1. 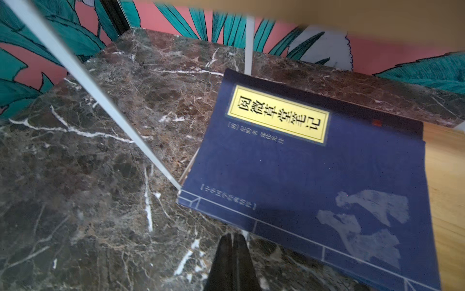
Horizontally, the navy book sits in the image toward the right.
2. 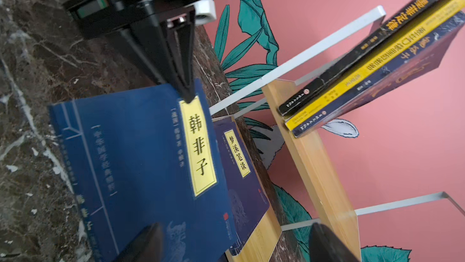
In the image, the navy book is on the left.
